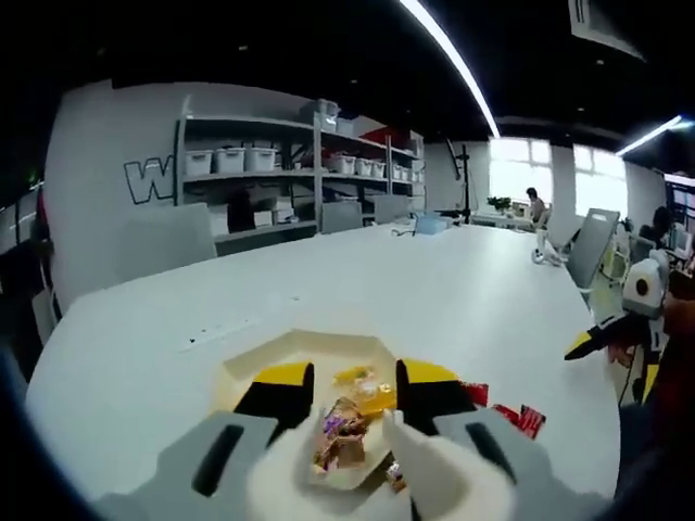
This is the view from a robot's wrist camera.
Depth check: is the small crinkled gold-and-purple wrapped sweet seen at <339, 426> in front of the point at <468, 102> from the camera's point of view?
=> Yes
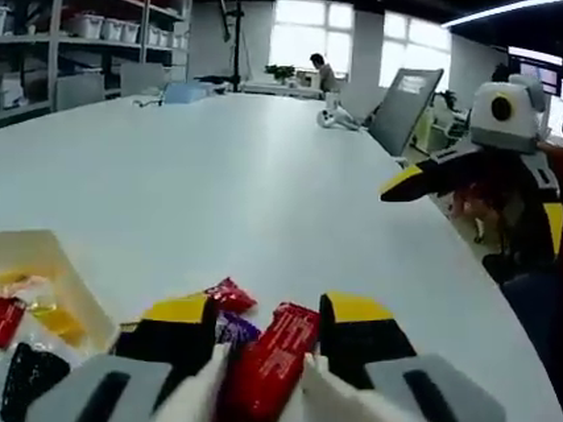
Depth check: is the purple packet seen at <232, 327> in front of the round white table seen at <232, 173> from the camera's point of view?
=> Yes
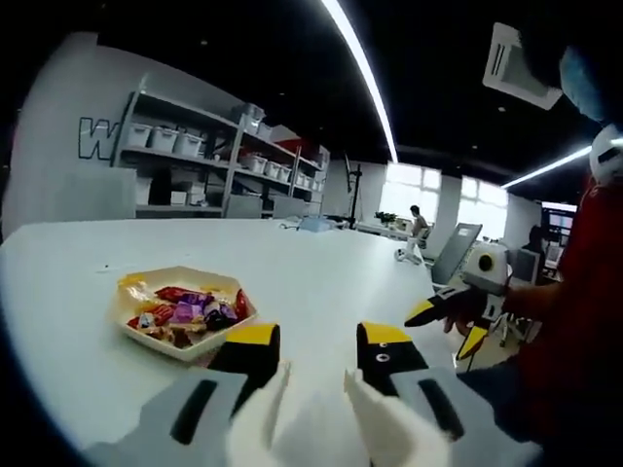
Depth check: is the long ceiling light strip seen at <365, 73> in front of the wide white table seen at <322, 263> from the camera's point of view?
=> No
